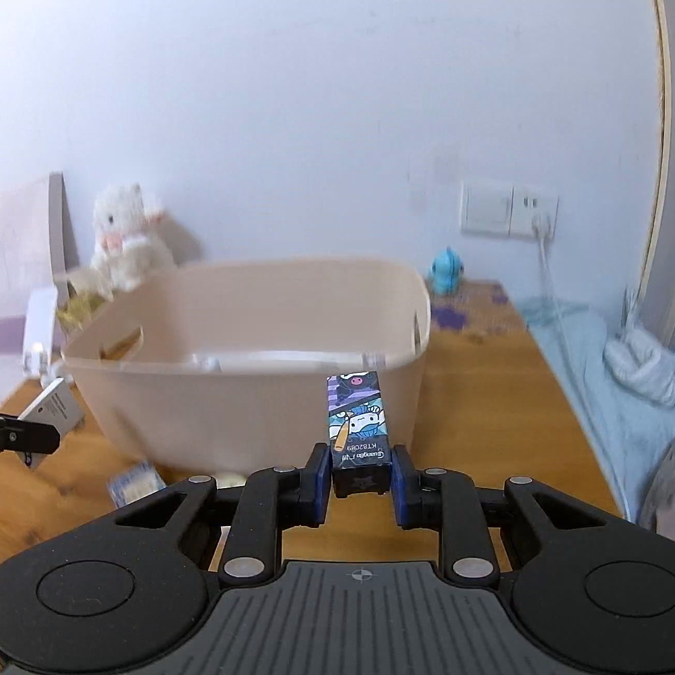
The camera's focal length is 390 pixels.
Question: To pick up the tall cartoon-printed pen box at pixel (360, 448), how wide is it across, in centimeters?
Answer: Roughly 2.1 centimeters.

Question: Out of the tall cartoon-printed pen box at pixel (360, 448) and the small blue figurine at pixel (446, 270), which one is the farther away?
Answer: It would be the small blue figurine.

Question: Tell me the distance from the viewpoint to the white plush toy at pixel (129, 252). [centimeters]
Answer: Roughly 52.9 centimeters.

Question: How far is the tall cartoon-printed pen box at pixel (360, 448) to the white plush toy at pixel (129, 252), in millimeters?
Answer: Around 581 millimeters, point to point.

